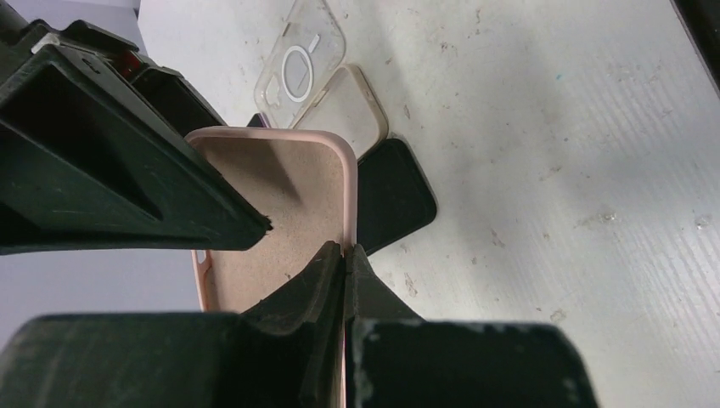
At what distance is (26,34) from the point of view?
0.116 meters

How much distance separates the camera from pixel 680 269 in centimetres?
17.9

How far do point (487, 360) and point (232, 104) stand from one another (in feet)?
1.736

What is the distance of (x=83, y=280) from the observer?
596 mm

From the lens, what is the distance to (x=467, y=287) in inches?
10.91

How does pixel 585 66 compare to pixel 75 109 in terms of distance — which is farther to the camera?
pixel 585 66

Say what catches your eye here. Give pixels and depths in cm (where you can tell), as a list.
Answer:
- beige case [348, 102]: 32.4 cm
- ring [301, 59]

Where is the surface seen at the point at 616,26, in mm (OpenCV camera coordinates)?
(125, -88, 175)

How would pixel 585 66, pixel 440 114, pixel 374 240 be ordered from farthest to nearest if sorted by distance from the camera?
pixel 374 240, pixel 440 114, pixel 585 66

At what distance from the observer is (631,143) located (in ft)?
0.596

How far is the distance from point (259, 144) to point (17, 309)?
2.087 ft

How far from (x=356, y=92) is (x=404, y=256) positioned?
0.147m

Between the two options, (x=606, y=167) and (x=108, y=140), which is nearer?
(x=108, y=140)

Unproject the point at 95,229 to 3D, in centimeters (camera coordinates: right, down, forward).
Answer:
(-8.9, 0.7, 12.4)

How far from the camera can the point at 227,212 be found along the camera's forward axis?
130 millimetres

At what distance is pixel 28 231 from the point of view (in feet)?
0.386

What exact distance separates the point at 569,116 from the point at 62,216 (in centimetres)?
23.4

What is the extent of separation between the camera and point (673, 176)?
0.566ft
